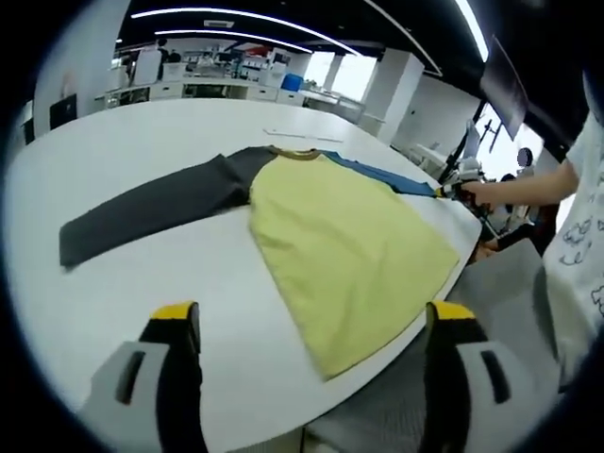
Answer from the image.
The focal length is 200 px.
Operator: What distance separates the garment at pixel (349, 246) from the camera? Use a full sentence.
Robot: Looking through the camera, the garment at pixel (349, 246) is about 26.9 centimeters away.
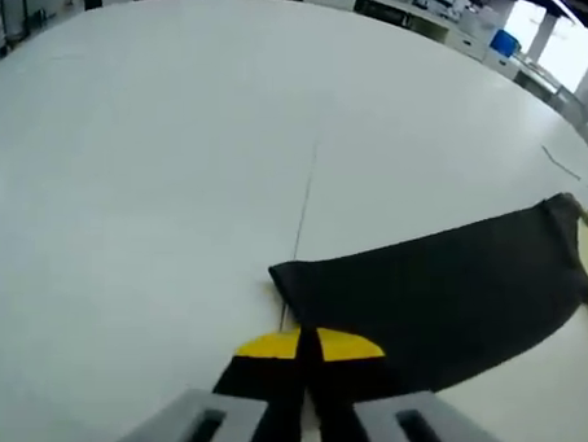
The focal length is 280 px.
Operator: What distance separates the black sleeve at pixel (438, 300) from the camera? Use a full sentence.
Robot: Looking through the camera, the black sleeve at pixel (438, 300) is about 14.6 centimeters away.
